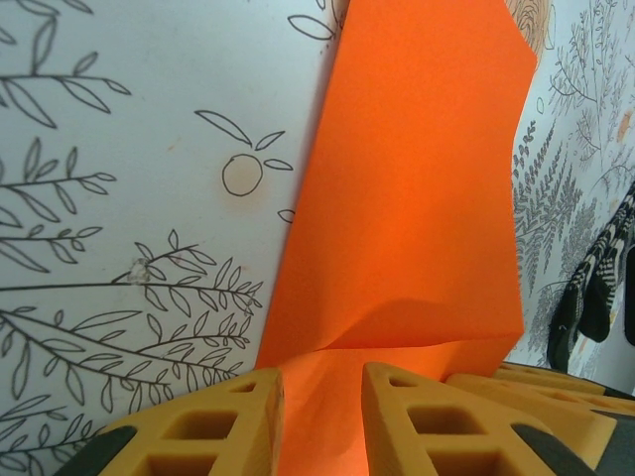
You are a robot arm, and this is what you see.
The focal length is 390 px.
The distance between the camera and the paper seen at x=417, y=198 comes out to 110 millimetres.
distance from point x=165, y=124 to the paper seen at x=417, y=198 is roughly 72 millimetres
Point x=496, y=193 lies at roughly 137 millimetres from the camera.
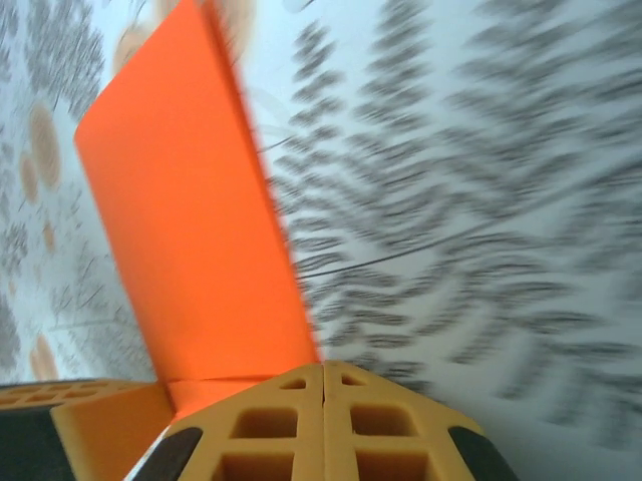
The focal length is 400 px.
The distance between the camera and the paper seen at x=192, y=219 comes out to 119 millimetres.
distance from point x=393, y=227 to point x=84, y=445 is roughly 119 millimetres
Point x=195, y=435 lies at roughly 62 millimetres from the camera.
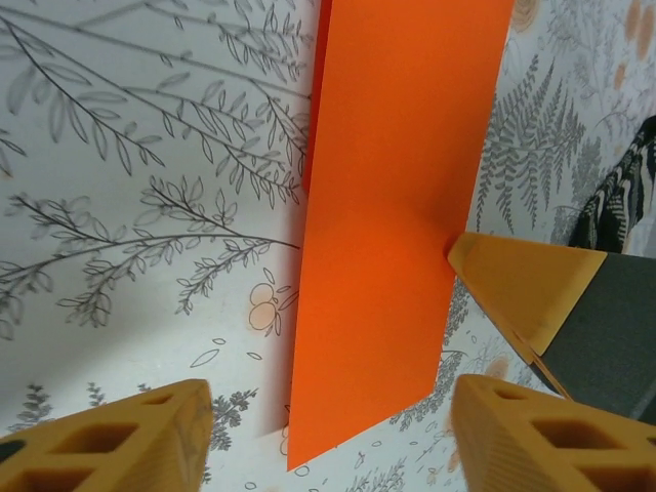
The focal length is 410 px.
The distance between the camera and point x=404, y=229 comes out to 164 millimetres.
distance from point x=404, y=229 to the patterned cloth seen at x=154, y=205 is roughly 98 millimetres
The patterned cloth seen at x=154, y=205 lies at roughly 102 millimetres from the camera.
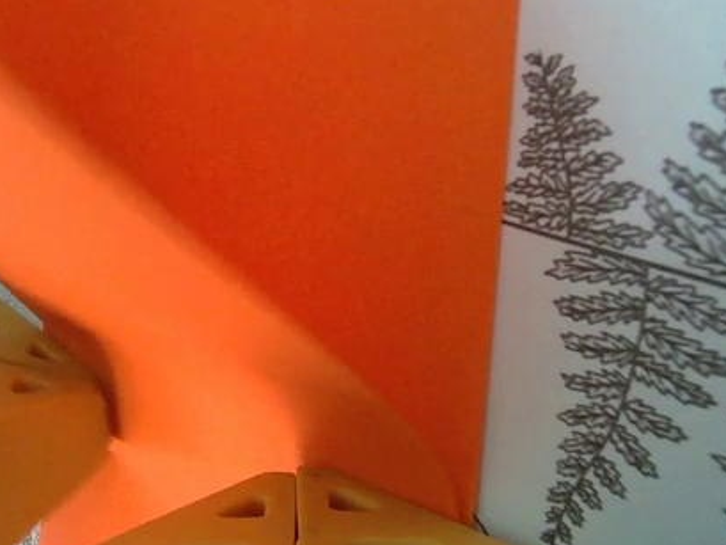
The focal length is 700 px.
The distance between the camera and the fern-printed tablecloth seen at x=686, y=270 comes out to 58 millimetres.
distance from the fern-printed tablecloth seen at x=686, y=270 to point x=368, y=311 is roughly 33 millimetres
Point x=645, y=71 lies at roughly 56 millimetres from the camera.
